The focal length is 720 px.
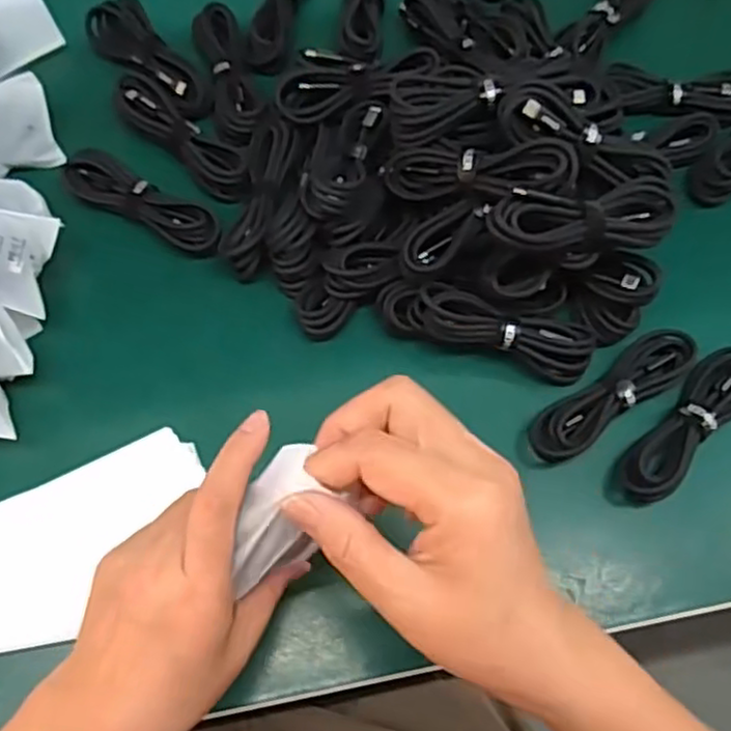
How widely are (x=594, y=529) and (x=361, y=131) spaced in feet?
0.929

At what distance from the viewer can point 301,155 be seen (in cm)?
47.8

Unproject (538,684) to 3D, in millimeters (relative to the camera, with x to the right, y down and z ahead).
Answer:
(60, 112, 245)

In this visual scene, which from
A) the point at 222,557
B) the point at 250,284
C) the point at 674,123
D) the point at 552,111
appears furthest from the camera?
the point at 674,123

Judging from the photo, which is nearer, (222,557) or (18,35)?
(222,557)

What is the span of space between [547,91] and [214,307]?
9.06 inches

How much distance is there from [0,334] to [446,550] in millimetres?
301

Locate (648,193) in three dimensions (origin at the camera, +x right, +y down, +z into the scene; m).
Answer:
(0.156, -0.094, 0.421)

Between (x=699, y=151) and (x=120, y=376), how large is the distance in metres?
0.412

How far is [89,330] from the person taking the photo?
1.495 feet

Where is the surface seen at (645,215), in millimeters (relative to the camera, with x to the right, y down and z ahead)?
(156, -82, 424)

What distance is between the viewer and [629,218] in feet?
1.394

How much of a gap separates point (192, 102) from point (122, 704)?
387 millimetres

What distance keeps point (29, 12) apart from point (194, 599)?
45.4cm

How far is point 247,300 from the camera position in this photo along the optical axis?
0.465m

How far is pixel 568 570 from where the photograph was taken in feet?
1.320

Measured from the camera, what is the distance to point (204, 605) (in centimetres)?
27.6

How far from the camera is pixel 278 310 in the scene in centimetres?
46.7

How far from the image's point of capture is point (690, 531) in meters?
0.429

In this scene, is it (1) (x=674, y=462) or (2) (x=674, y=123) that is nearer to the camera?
(1) (x=674, y=462)

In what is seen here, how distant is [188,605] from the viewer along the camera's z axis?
27.4cm

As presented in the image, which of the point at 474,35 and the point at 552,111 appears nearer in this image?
the point at 552,111

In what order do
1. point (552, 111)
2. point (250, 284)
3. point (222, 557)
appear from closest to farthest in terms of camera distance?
point (222, 557)
point (552, 111)
point (250, 284)
